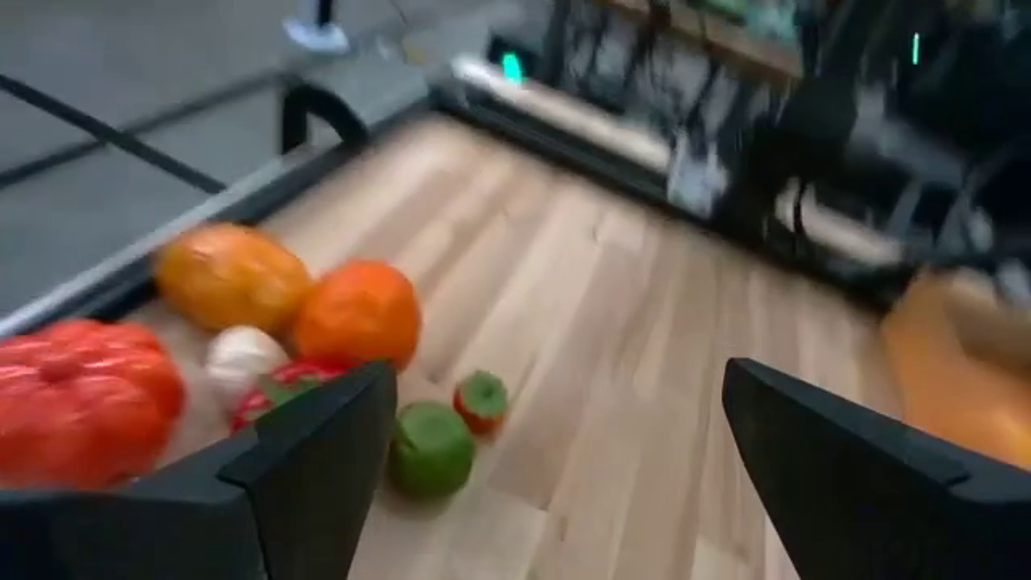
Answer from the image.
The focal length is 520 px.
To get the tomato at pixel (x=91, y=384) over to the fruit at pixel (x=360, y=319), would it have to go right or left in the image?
right

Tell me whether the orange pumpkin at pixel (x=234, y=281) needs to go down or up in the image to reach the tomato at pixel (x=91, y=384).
down

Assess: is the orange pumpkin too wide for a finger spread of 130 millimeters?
nope

